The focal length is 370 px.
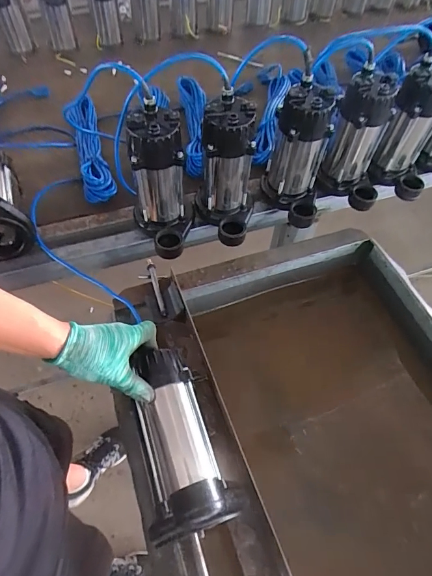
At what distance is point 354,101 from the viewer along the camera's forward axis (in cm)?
70.4

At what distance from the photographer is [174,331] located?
66.3cm

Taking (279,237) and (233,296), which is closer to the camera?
(233,296)

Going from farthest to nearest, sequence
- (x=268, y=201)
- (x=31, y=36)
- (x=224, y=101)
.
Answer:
(x=31, y=36)
(x=268, y=201)
(x=224, y=101)

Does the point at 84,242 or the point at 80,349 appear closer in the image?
the point at 80,349

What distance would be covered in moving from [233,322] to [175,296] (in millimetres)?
184

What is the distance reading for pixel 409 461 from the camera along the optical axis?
68.4 cm

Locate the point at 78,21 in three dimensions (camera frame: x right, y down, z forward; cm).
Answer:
(-46.6, -90.2, 126.7)

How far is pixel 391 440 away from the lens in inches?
27.47

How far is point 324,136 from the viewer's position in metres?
0.71

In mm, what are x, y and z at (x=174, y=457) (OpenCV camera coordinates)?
(-56, 226, 499)

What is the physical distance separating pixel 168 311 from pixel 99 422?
93.9cm

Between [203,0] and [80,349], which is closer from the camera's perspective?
[80,349]

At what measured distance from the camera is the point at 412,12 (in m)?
1.57

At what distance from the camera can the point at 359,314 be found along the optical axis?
78.5 cm

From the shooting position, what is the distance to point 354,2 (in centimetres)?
138.8

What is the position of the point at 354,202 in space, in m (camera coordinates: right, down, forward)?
(0.301, -0.186, 0.815)

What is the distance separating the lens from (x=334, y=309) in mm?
807

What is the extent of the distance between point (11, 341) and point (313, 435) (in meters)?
0.58

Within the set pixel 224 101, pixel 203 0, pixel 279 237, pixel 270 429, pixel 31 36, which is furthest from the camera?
pixel 203 0

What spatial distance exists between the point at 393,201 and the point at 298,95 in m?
1.58

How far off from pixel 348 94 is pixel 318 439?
0.67 m

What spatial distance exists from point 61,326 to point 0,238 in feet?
1.28
